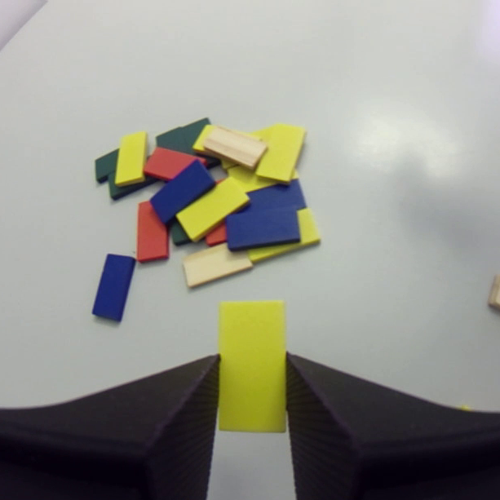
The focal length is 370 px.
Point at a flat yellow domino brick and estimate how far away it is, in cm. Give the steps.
Location: (252, 334)
Edges: (252, 431), (253, 301)
Size in the image = √((253 − 252)² + (431 − 301)²) = 130 px
Actual size ≈ 5.0 cm
Depth = focal length × actual size ÷ size in the image = 370 × 5.0 ÷ 130 = 14.2 cm
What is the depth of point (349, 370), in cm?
18.7
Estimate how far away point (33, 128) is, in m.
0.309
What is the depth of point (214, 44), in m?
0.285
